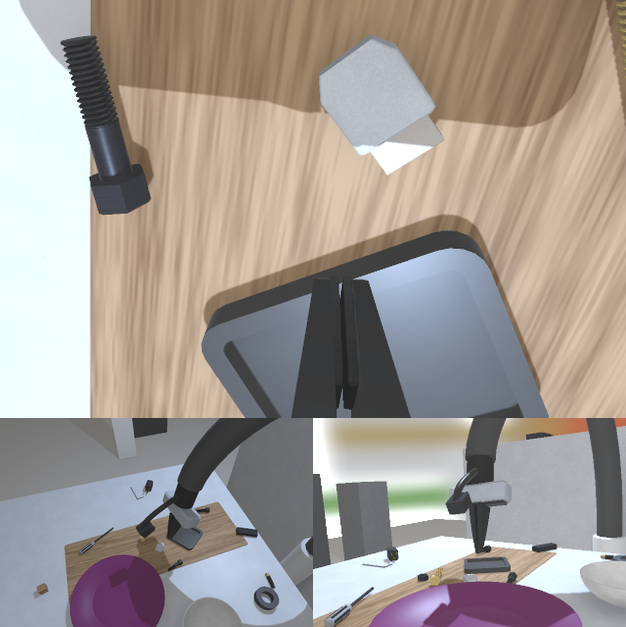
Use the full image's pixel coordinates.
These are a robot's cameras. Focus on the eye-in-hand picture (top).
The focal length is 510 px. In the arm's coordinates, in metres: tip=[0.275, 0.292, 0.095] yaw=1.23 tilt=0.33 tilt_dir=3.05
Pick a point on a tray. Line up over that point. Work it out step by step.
Tray: at (415, 326)
Where the gripper would land: (342, 187)
Gap right in the picture ≈ 0.028 m
Gap up in the picture ≈ -0.048 m
Picture right, in the arm's axes = (cos(yaw), sin(yaw)) = (cos(1.23), sin(1.23)) = (0.334, 0.942)
Picture up, in the arm's axes = (-sin(yaw), cos(yaw)) = (-0.942, 0.334)
Move = gap right × picture right + gap up × picture up = 0.028 × (0.334, 0.942) + (-0.048) × (-0.942, 0.334) = (0.055, 0.010) m
Target = tip + move = (0.275, 0.292) + (0.055, 0.010) = (0.330, 0.302) m
Length of the move = √(0.055² + 0.010²) = 0.056 m
Lined up before moving (within 0.02 m)? 0.056 ≥ 0.02, so no
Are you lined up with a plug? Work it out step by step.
Plug: at (379, 103)
Where the gripper would land: (342, 187)
Gap right in the picture ≈ 0.008 m
Gap up in the picture ≈ 0.031 m
Picture right, in the arm's axes = (cos(yaw), sin(yaw)) = (cos(1.23), sin(1.23)) = (0.334, 0.942)
Picture up, in the arm's axes = (-sin(yaw), cos(yaw)) = (-0.942, 0.334)
Move = gap right × picture right + gap up × picture up = 0.008 × (0.334, 0.942) + 0.031 × (-0.942, 0.334) = (-0.027, 0.018) m
Target = tip + move = (0.275, 0.292) + (-0.027, 0.018) = (0.248, 0.310) m
Length of the move = √((-0.027)² + 0.018²) = 0.032 m
Lined up (within 0.02 m)? 0.032 ≥ 0.02, so no
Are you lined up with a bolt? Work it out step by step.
Bolt: at (104, 132)
Where the gripper would land: (342, 187)
Gap right in the picture ≈ -0.069 m
Gap up in the picture ≈ 0.017 m
Picture right, in the arm's axes = (cos(yaw), sin(yaw)) = (cos(1.23), sin(1.23)) = (0.334, 0.942)
Picture up, in the arm's axes = (-sin(yaw), cos(yaw)) = (-0.942, 0.334)
Move = gap right × picture right + gap up × picture up = -0.069 × (0.334, 0.942) + 0.017 × (-0.942, 0.334) = (-0.039, -0.059) m
Target = tip + move = (0.275, 0.292) + (-0.039, -0.059) = (0.236, 0.233) m
Length of the move = √((-0.039)² + (-0.059)²) = 0.071 m
Lined up (within 0.02 m)? 0.071 ≥ 0.02, so no
